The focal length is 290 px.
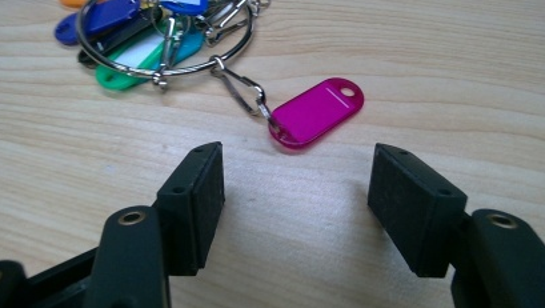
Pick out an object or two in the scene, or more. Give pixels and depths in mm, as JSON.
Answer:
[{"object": "magenta tag", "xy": [316, 112], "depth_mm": 125}]

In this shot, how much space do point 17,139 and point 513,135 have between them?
21.3cm

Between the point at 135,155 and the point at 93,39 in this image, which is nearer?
the point at 135,155

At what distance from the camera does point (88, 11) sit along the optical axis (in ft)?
0.492

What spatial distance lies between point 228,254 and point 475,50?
0.516 ft

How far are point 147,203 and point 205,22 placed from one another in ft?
0.305

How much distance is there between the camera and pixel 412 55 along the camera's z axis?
0.147 m

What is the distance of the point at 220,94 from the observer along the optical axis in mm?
135

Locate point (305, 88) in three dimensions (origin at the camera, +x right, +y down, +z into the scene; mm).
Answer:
(16, -31, 136)

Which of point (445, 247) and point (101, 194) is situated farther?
point (101, 194)

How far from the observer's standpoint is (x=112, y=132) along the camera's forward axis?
124mm

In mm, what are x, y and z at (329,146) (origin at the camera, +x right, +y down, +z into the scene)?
(24, -3, 121)

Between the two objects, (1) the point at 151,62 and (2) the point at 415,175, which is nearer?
(2) the point at 415,175

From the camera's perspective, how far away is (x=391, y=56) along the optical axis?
14.6 centimetres

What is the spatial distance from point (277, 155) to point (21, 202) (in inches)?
3.90

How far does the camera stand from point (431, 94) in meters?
0.135

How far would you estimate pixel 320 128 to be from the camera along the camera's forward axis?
12.1cm

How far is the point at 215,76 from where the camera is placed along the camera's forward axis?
5.48 inches
